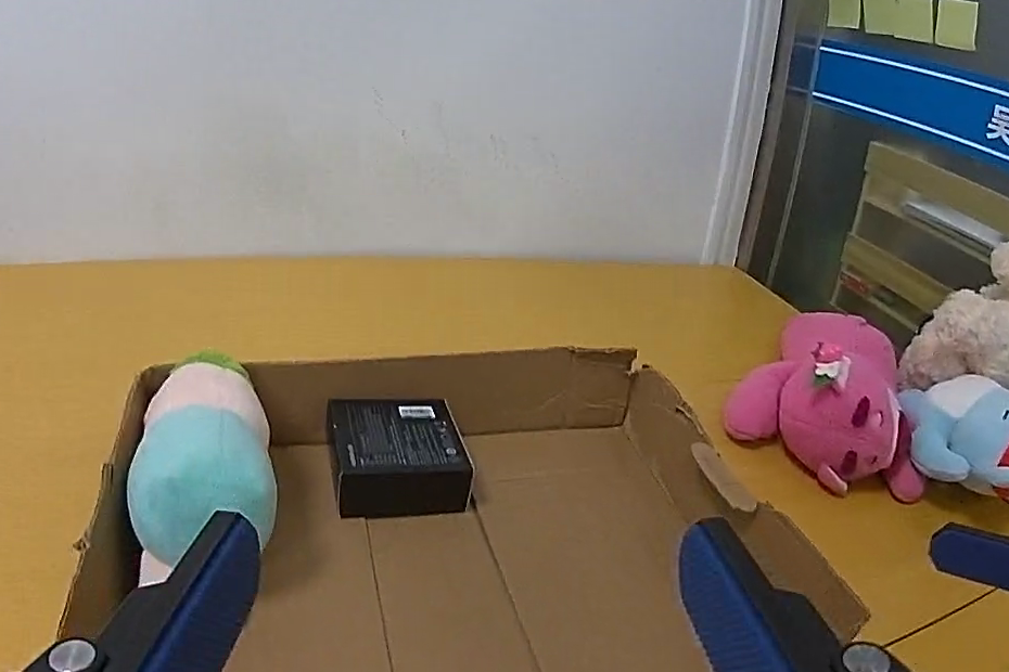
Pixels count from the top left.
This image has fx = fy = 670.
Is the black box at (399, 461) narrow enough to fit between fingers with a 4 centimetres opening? No
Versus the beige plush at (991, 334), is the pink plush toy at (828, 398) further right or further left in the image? Left
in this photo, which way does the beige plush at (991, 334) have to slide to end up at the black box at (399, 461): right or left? Left
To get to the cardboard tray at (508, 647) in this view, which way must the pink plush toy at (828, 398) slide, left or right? Left
